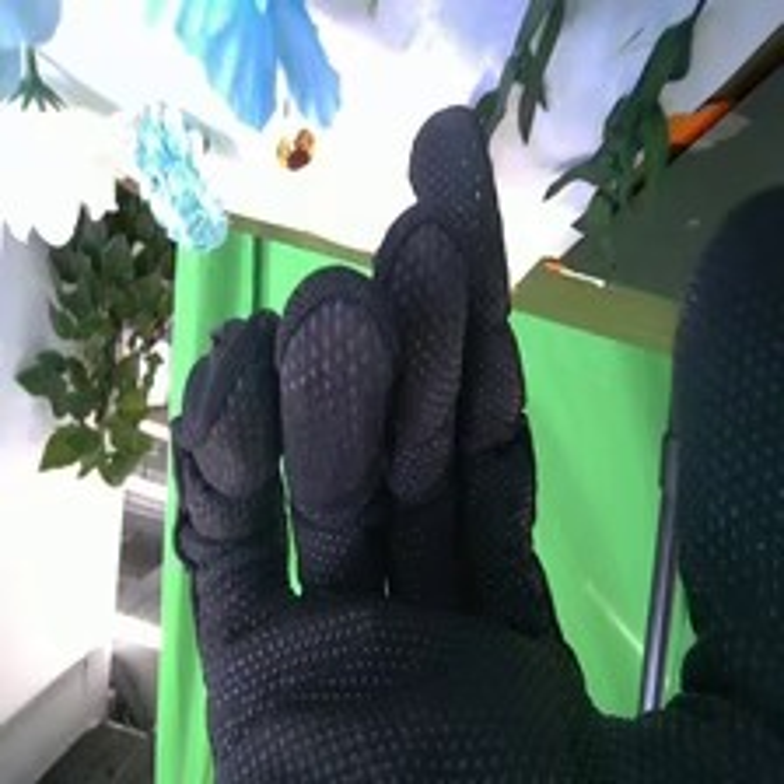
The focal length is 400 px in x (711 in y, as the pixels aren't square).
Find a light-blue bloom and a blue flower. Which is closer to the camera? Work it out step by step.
Light-blue bloom: pixel (176, 176), depth: about 17.9 cm
Blue flower: pixel (264, 57), depth: about 7.4 cm
Comparison: 7.4 < 17.9
Closer: blue flower
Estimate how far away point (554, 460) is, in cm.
117.0
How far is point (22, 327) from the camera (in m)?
2.372
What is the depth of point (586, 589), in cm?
116.9
